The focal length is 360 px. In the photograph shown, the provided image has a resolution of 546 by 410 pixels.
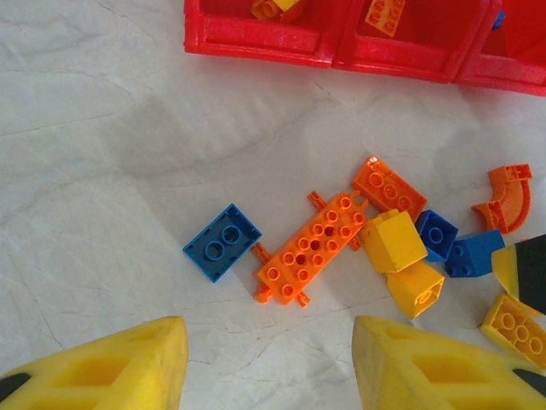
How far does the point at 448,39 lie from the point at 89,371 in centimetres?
36.0

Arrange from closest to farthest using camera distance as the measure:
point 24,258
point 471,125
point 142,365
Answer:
point 142,365, point 24,258, point 471,125

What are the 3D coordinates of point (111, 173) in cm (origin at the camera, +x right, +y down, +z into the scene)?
(-11.9, -2.3, 25.8)

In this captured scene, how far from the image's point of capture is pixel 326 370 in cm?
27.1

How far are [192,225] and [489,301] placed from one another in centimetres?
27.2

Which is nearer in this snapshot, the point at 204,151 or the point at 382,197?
the point at 204,151

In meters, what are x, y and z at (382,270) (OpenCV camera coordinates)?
(0.088, 0.053, 0.289)

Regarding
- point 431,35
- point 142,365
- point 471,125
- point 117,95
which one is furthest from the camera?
point 471,125

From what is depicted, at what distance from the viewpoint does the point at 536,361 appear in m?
0.298

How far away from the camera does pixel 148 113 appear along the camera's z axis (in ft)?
0.902

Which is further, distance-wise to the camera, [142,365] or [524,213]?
[524,213]

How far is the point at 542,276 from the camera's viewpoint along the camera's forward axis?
209 millimetres

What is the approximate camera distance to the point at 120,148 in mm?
264

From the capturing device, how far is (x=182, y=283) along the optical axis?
0.256 m

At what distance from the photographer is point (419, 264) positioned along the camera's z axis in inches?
11.40

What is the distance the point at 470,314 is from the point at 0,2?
456mm

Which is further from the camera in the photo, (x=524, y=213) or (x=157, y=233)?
(x=524, y=213)

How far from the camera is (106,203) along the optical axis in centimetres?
25.3

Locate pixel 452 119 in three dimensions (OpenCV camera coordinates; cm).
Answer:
(18.0, -8.6, 35.8)

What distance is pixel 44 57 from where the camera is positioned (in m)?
0.262

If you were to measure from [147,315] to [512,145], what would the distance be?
15.21 inches

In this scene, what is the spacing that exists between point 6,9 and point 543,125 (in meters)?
0.518

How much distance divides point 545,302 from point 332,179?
0.542ft
